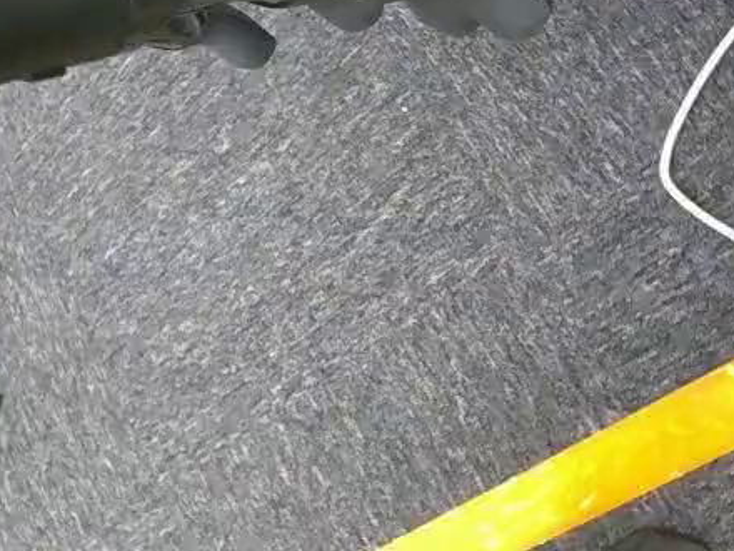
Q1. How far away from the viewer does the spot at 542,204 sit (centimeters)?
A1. approx. 61.8 cm

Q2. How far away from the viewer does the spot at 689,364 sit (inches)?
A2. approx. 22.0 in

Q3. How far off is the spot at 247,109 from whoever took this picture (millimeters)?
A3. approx. 757 mm

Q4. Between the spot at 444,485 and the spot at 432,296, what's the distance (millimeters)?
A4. approx. 169 mm

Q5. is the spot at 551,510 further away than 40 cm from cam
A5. yep

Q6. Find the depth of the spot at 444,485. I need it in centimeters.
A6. approx. 63.7 cm

